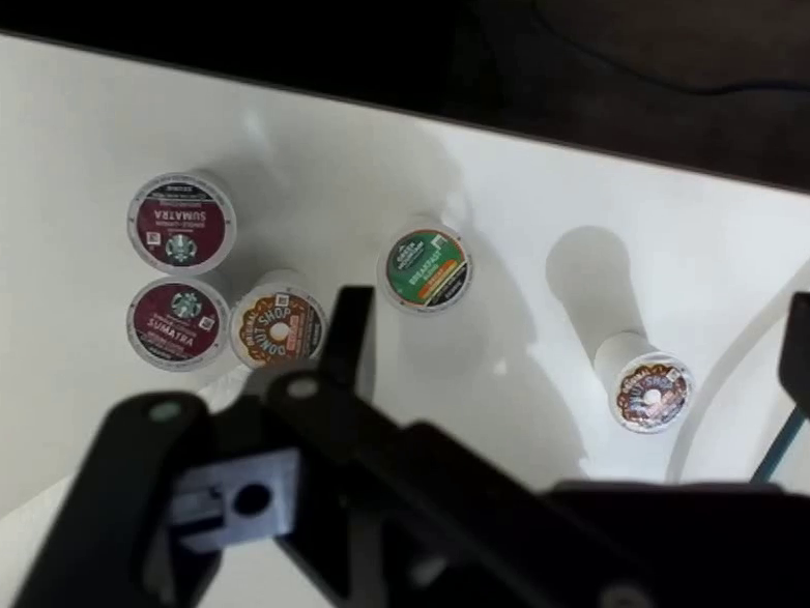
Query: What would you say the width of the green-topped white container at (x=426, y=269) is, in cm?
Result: 4.8cm
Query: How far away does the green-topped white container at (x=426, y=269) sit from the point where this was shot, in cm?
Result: 38.4cm
